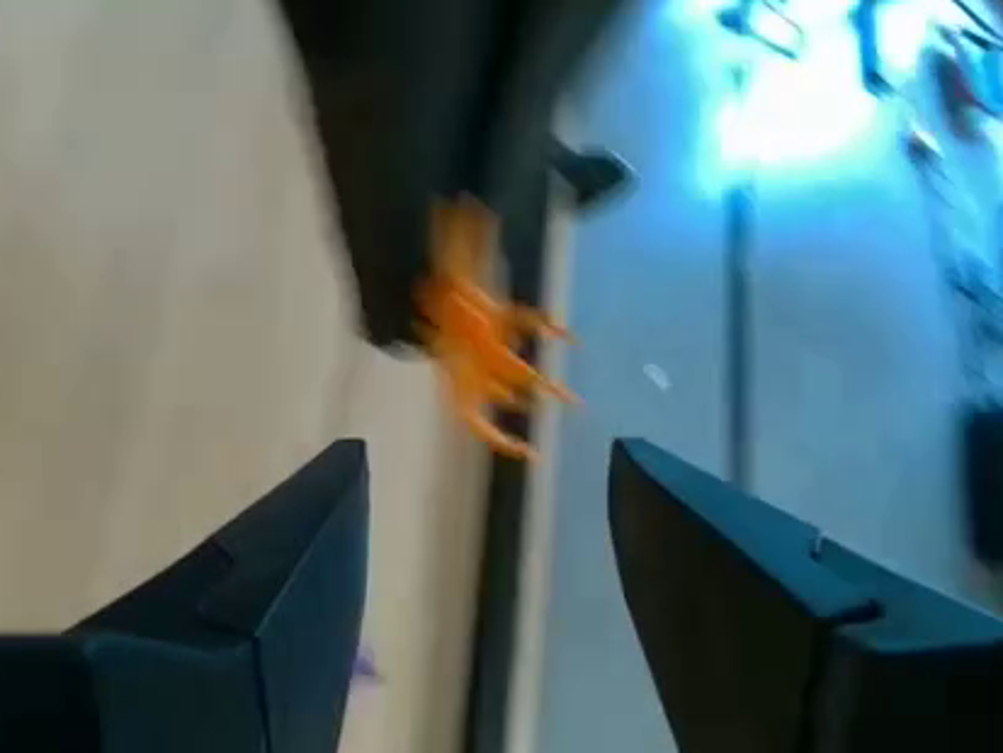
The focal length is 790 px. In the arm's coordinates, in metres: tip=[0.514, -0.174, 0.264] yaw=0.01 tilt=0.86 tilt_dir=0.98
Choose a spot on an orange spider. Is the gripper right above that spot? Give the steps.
Orange spider: at (477, 326)
Spot straight below the gripper: (96, 547)
Error right in the image ≈ -0.003 m
Error up in the image ≈ 0.021 m
Image right, in the arm's axes = (cos(yaw), sin(yaw)) = (cos(0.01), sin(0.01)) = (1.000, 0.010)
Image up, in the arm's axes = (-sin(yaw), cos(yaw)) = (-0.010, 1.000)
Move = error right × image right + error up × image up = -0.003 × (1.000, 0.010) + 0.021 × (-0.010, 1.000) = (-0.003, 0.021) m
Target = tip + move = (0.514, -0.174) + (-0.003, 0.021) = (0.511, -0.153) m
Distance to move = √((-0.003)² + 0.021²) = 0.021 m
Lined up (within 0.02 m)? 0.021 ≥ 0.02, so no
